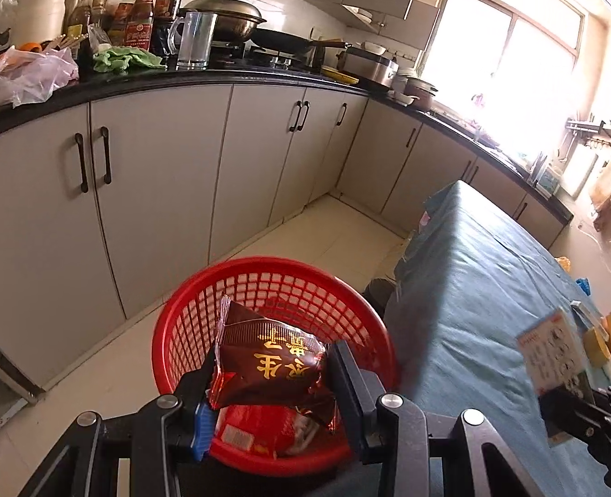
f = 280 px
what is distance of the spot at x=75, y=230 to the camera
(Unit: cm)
45.5 cm
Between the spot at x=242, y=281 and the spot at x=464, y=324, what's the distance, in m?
0.218 m
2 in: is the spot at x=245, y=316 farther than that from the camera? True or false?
true
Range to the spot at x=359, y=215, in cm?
183.4 cm
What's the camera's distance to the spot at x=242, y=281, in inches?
11.3 in
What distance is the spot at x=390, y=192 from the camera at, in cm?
171.6 cm
